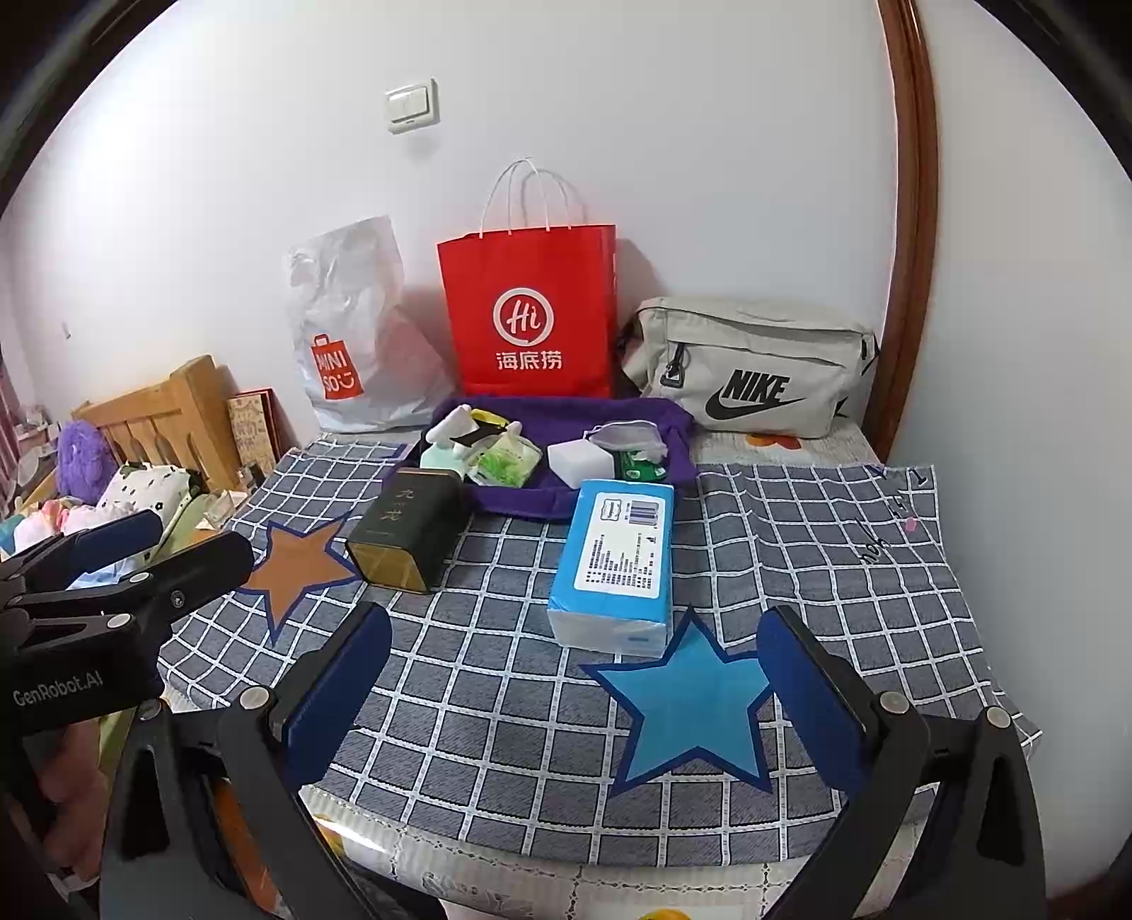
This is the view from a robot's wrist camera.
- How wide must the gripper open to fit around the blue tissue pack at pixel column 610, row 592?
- 8.8 centimetres
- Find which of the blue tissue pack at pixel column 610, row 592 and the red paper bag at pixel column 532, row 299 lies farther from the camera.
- the red paper bag
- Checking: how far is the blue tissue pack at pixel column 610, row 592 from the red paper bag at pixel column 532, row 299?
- 40.9 centimetres
